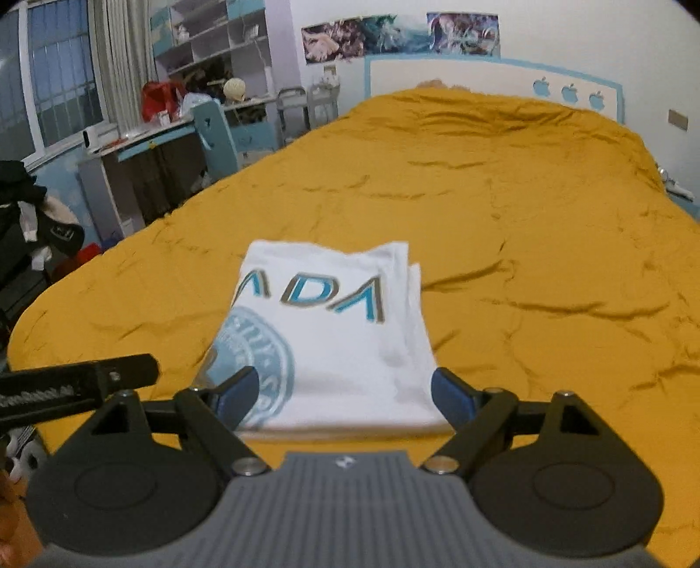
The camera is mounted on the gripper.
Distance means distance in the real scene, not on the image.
[request] Please determine how far apart the spot at <449, 51> and the spot at <486, 75> are. Tell me briefly.
[reply] Around 26 centimeters.
[request] the depth at the spot at <130, 117>? Tell me briefly.
[reply] 198 centimeters.
[request] Estimate depth: the spot at <473, 364>. Tell me briefly.
[reply] It's roughly 32 centimeters from the lens.
[request] Depth estimate for the spot at <486, 75>, please. Tell me briefly.
[reply] I'd say 146 centimeters.
[request] Say whether the spot at <412, 27> is located less than 99 centimeters from the camera that shot this. Answer yes or no.
[reply] no
[request] Along the viewing direction, how far away is the spot at <449, 51>? Tell me briefly.
[reply] Around 148 centimeters.
[request] depth of the spot at <445, 23>
Tell me briefly.
[reply] It's 138 centimeters away.
[request] Compute the depth of the spot at <149, 344> in camera coordinates. Tell me briefly.
[reply] Approximately 33 centimeters.
